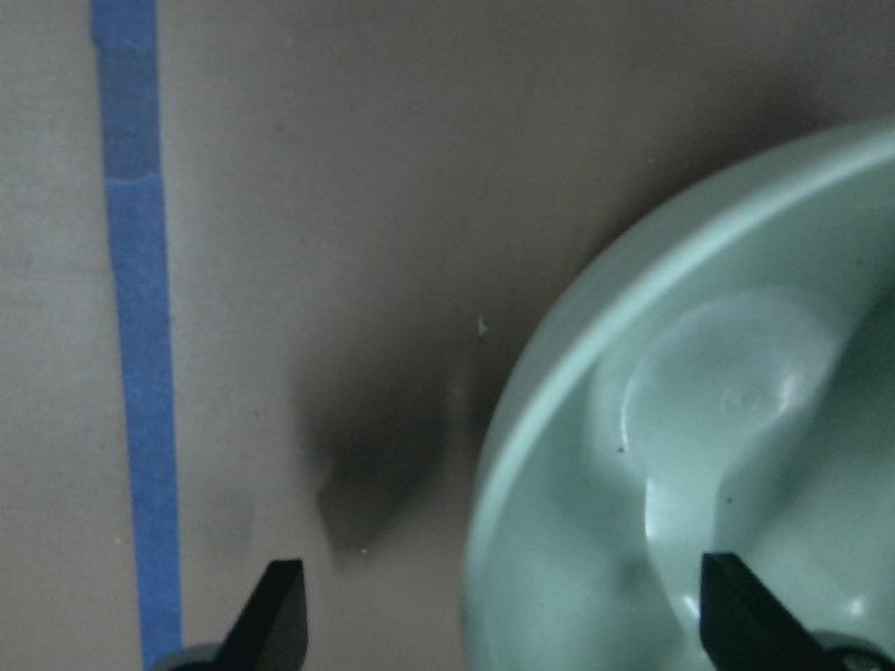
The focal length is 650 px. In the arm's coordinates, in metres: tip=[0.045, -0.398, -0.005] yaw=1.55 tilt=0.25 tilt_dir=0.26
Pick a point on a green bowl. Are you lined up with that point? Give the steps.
Green bowl: pixel (697, 404)
Spot straight below the gripper: (496, 560)
Error right in the image ≈ 0.043 m
Error up in the image ≈ 0.045 m
Image right, in the arm's axes = (cos(yaw), sin(yaw)) = (cos(1.55), sin(1.55)) = (0.021, 1.000)
Image up, in the arm's axes = (-sin(yaw), cos(yaw)) = (-1.000, 0.021)
Move = error right × image right + error up × image up = 0.043 × (0.021, 1.000) + 0.045 × (-1.000, 0.021) = (-0.044, 0.044) m
Goal = tip + move = (0.045, -0.398) + (-0.044, 0.044) = (0.001, -0.354) m
Length of the move = √((-0.044)² + 0.044²) = 0.062 m
Lined up (within 0.02 m)? 0.062 ≥ 0.02, so no
